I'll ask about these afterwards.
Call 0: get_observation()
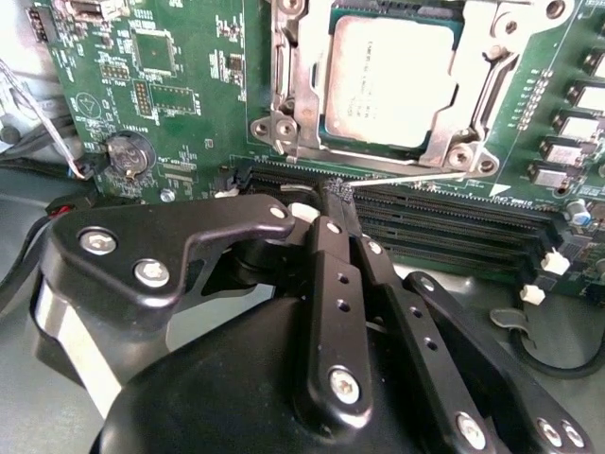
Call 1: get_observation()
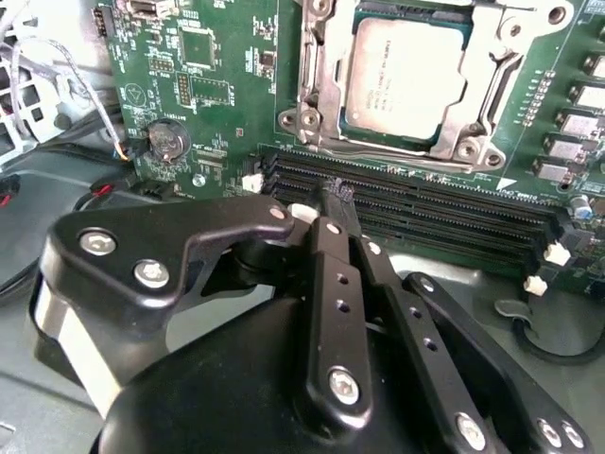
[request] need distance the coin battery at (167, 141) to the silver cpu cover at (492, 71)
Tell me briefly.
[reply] Just about 15.6 centimetres.
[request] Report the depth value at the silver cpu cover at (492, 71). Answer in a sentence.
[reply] The camera is 13.7 centimetres from the silver cpu cover at (492, 71).
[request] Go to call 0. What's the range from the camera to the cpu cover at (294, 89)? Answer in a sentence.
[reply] The depth is 14.1 centimetres.
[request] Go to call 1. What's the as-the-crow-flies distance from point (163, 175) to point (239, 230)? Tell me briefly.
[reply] Around 14.6 centimetres, point to point.
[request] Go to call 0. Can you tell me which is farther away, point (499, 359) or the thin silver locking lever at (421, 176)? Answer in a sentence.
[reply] The thin silver locking lever at (421, 176), it's more distant.
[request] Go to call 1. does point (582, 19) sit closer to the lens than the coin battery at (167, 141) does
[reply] yes
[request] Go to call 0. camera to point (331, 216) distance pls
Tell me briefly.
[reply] About 13.3 centimetres from the camera.
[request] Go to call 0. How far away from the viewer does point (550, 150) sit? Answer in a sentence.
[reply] I'd estimate 13.4 centimetres.
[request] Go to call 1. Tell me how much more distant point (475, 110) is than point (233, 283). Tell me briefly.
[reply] Around 3.7 centimetres deeper.
